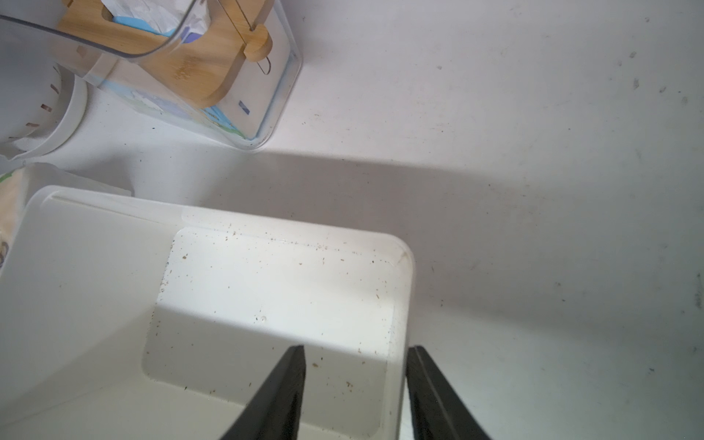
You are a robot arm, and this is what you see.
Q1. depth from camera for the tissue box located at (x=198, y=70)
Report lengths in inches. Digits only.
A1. 6.7

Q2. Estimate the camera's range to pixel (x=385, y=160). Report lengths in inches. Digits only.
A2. 8.4

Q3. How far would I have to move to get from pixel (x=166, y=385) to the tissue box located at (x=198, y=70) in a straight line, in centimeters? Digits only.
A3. 22.5

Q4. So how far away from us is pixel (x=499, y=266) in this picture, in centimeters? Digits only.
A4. 18.3

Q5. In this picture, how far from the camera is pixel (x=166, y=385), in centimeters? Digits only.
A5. 19.6

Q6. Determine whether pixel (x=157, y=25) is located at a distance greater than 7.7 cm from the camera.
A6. yes

